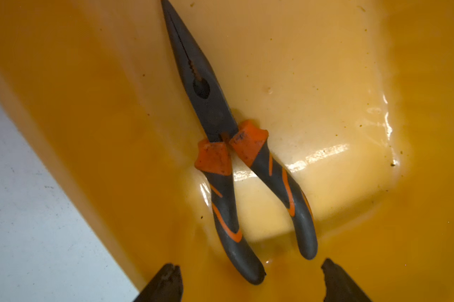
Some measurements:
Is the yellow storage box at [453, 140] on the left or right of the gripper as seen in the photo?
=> The answer is right.
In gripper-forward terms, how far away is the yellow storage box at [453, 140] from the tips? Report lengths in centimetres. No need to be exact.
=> Looks like 4 centimetres.
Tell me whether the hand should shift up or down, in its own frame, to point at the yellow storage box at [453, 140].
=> It's up in the gripper's frame.
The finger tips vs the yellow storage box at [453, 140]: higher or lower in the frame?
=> In the frame, the finger tips appear lower than the yellow storage box at [453, 140].
